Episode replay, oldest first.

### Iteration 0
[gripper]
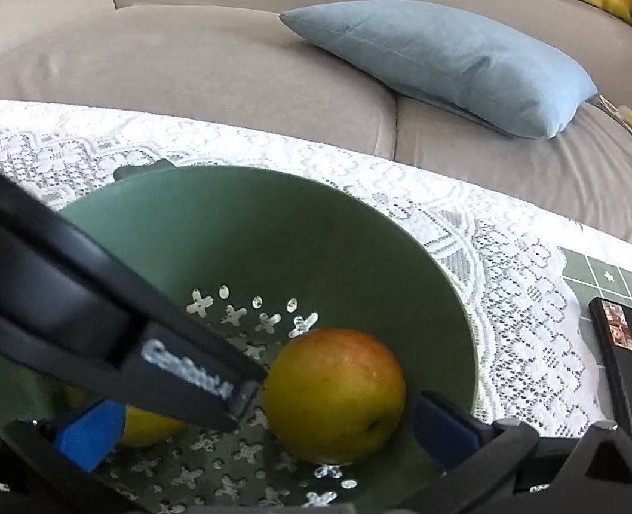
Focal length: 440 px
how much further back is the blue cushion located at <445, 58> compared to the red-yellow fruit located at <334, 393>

About 14.6 in

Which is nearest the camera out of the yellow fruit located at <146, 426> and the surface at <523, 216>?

The yellow fruit located at <146, 426>

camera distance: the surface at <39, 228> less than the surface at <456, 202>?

Yes


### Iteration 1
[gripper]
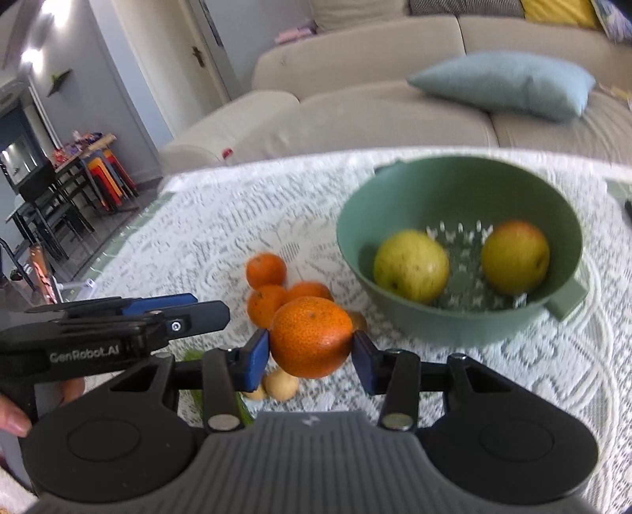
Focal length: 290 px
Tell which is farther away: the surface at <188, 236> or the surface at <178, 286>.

The surface at <188, 236>

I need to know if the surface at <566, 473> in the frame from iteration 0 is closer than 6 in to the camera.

Yes

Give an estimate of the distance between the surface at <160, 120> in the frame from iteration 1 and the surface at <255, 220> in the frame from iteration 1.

About 89.0 in

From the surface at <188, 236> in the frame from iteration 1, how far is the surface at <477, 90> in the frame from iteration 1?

About 26.8 in

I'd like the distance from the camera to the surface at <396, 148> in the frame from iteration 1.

About 19.2 in

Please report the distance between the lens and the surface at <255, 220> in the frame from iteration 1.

About 17.6 in

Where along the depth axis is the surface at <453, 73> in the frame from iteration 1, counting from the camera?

About 20.8 in

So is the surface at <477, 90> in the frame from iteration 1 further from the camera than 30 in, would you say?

No

